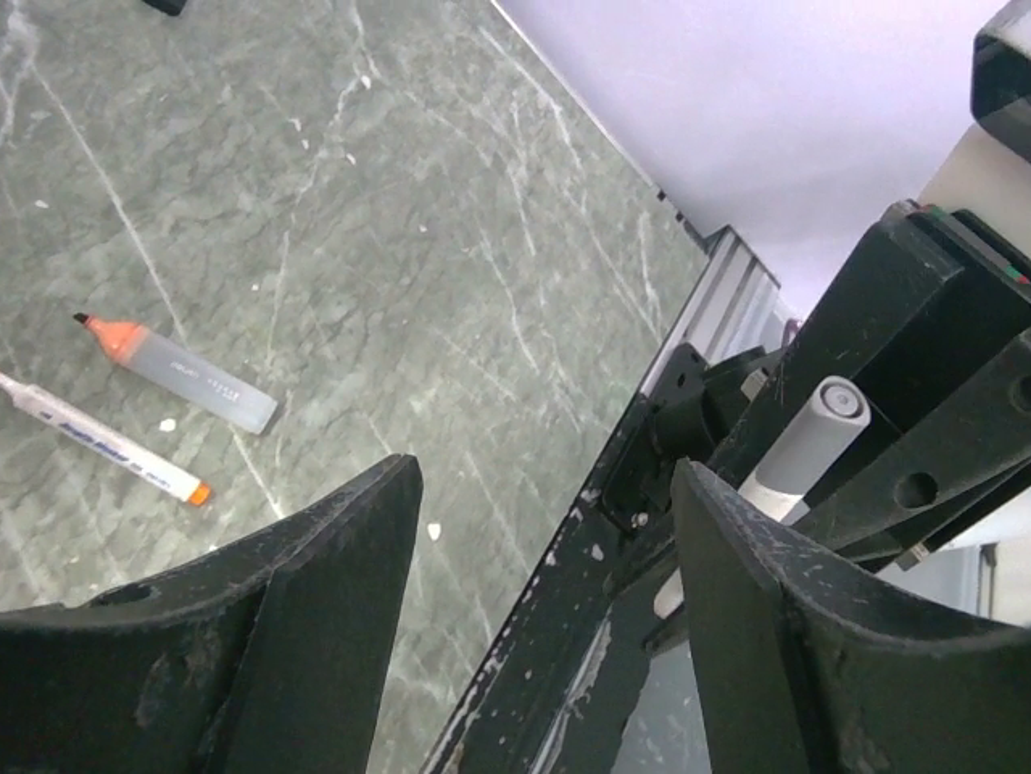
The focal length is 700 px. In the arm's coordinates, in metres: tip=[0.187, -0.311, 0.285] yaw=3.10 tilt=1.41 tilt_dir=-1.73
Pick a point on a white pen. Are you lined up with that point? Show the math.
White pen: pixel (36, 402)
Spot straight below the gripper: (235, 626)
Error right in the picture ~ -0.111 m
Error up in the picture ~ 0.086 m
Picture right, in the arm's axes = (cos(yaw), sin(yaw)) = (cos(3.10), sin(3.10)) = (-0.999, 0.042)
Picture up, in the arm's axes = (-sin(yaw), cos(yaw)) = (-0.042, -0.999)
Move = error right * picture right + error up * picture up = -0.111 * (-0.999, 0.042) + 0.086 * (-0.042, -0.999) = (0.107, -0.091) m
Target = tip + move = (0.187, -0.311) + (0.107, -0.091) = (0.294, -0.402) m
Length of the move = sqrt(0.107**2 + (-0.091)**2) = 0.140 m
Lined up (within 0.02 m)? 0.140 >= 0.02, so no
